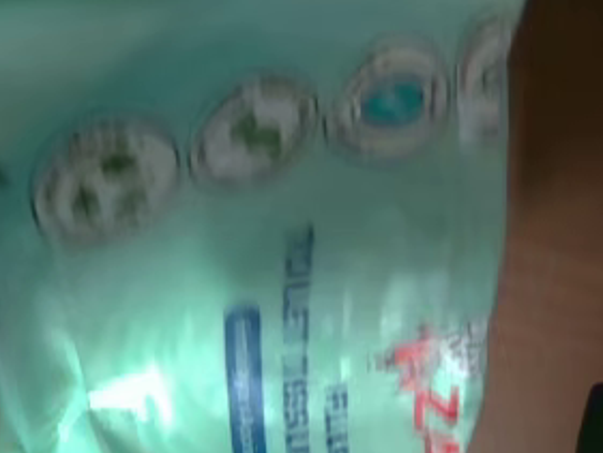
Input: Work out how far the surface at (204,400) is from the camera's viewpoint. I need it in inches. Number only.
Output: 3.4
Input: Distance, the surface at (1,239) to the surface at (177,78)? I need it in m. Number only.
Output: 0.028
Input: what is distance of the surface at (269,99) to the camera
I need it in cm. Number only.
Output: 7.5
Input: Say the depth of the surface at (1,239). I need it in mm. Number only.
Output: 77
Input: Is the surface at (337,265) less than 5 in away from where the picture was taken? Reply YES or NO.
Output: YES
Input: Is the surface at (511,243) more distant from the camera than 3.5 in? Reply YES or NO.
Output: YES
